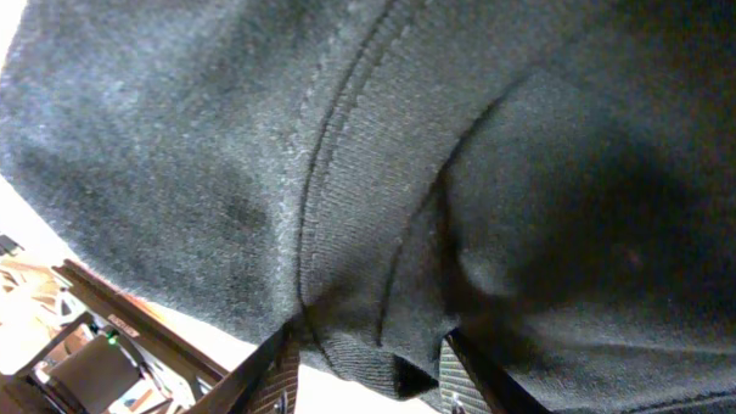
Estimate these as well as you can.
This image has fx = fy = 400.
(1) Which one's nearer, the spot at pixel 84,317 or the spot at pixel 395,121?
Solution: spot at pixel 395,121
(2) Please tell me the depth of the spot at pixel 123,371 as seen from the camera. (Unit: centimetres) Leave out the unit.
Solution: 39.7
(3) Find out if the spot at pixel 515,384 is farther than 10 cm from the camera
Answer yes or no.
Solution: No.
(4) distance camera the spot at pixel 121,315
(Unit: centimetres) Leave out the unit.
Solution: 40.6
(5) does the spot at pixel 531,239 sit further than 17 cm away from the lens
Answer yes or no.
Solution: No.
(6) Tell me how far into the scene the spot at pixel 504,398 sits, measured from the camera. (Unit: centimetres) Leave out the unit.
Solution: 6.1
